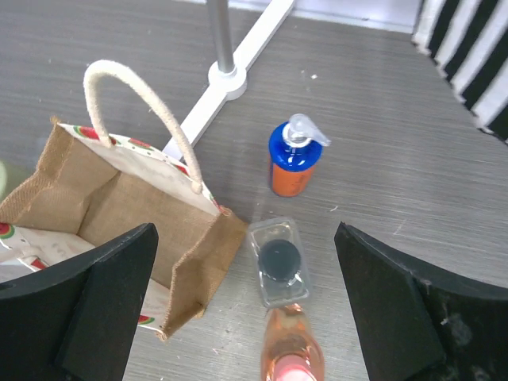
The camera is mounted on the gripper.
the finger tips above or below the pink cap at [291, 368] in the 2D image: above
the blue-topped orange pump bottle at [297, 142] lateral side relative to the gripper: right
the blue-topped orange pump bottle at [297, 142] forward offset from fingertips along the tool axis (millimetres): 142
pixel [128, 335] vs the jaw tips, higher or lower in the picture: lower
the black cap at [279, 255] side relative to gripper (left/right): right
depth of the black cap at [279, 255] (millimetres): 252
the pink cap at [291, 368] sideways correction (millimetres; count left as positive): -31
